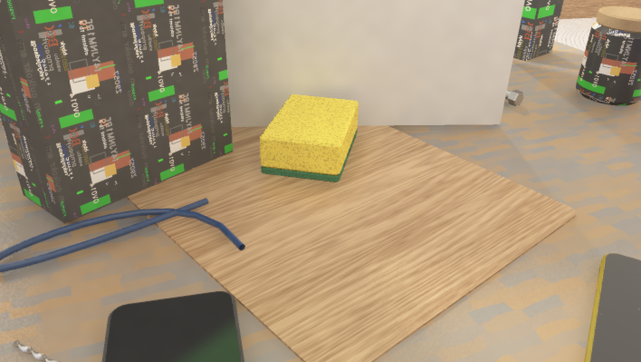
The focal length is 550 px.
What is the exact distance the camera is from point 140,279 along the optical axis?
1.124ft

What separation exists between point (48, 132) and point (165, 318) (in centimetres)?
15.1

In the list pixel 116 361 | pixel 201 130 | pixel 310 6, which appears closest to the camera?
pixel 116 361

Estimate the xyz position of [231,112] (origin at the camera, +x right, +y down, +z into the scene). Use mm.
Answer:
(-86, -66, 537)

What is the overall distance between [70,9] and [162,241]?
0.512ft

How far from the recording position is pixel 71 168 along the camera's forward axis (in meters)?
0.381

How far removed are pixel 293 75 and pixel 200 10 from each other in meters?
0.126

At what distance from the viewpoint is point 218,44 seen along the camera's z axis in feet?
1.455

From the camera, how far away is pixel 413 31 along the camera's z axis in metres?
0.512

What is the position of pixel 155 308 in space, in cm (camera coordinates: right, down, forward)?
(-9.2, 7.1, 30.8)

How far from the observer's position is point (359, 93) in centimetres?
53.8

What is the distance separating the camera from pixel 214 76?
1.479 feet

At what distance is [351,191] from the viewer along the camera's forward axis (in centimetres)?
43.8

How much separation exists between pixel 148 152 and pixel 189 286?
133 mm

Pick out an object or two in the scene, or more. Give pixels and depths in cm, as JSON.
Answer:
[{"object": "sponge", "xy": [310, 138], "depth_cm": 44.3}]

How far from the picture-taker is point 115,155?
15.91 inches

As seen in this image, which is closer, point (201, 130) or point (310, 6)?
point (201, 130)

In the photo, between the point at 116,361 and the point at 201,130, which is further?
the point at 201,130
